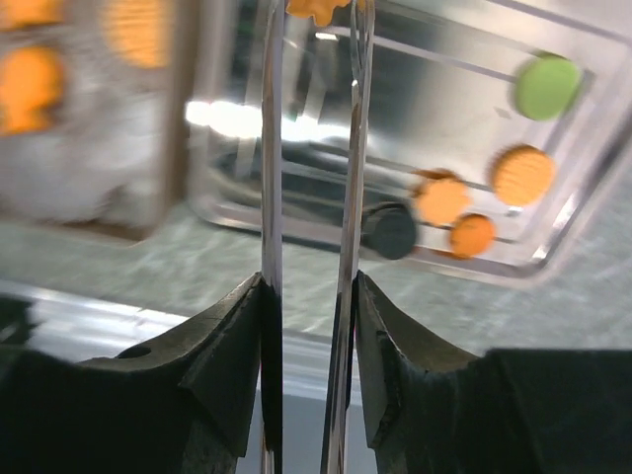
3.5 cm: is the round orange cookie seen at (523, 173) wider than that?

Yes

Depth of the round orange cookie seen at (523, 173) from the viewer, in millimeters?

311 mm

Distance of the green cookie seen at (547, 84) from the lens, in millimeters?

281 mm

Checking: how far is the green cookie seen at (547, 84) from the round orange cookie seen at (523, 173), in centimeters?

6.8 cm

